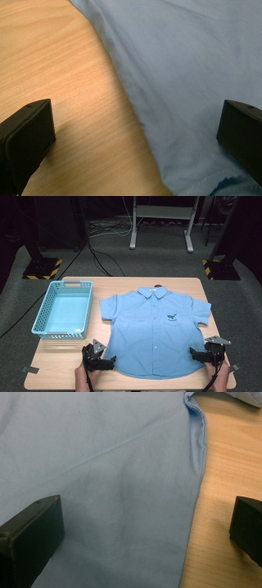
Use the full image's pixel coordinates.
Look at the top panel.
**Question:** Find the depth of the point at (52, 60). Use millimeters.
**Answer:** 117 millimeters

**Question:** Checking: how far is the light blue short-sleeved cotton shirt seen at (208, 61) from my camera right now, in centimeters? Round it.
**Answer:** 13 centimeters

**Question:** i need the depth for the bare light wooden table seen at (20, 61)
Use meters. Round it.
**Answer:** 0.12 meters

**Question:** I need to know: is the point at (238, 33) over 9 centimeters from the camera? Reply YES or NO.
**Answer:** YES

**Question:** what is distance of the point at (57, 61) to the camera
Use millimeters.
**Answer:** 116 millimeters

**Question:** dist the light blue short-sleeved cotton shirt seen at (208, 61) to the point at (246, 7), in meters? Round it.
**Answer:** 0.07 meters

